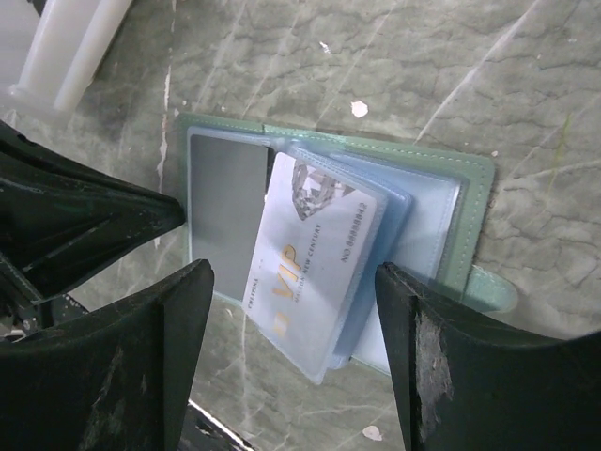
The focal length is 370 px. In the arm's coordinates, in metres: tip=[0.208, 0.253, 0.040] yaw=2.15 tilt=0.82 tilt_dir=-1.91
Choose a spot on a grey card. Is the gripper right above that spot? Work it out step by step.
Grey card: at (225, 207)
Going straight down, the gripper lands at: (310, 258)
Offset right in the image ≈ -0.069 m
Offset up in the image ≈ 0.010 m
Image right, in the arm's axes = (cos(yaw), sin(yaw)) = (cos(2.15), sin(2.15)) = (-0.547, 0.837)
Image up, in the arm's axes = (-sin(yaw), cos(yaw)) = (-0.837, -0.547)
Move = offset right × image right + offset up × image up = -0.069 × (-0.547, 0.837) + 0.010 × (-0.837, -0.547) = (0.029, -0.063) m
New position = tip + move = (0.208, 0.253) + (0.029, -0.063) = (0.237, 0.190) m
Distance to move = √(0.029² + (-0.063)²) = 0.069 m
Lined up (within 0.02 m)? 0.069 ≥ 0.02, so no
